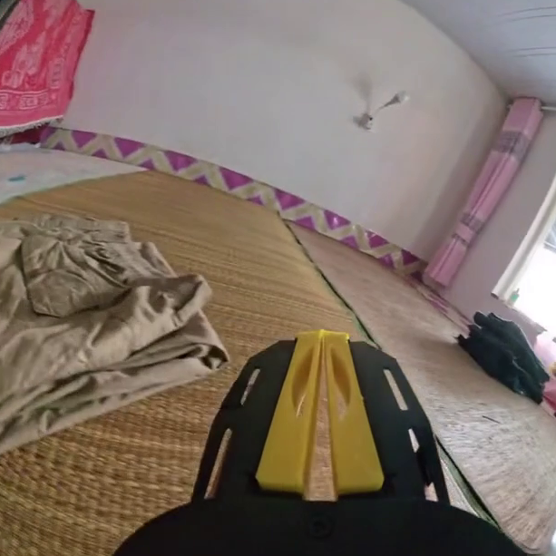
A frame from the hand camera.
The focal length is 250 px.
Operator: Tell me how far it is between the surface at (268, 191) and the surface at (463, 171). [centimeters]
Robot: 253.9 cm
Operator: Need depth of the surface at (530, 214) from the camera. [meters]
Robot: 1.987 m
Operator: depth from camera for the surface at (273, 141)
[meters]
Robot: 2.450 m
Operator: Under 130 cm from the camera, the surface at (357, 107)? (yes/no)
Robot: no
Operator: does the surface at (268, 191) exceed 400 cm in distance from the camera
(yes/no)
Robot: no
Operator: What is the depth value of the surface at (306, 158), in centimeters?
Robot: 255.9 cm
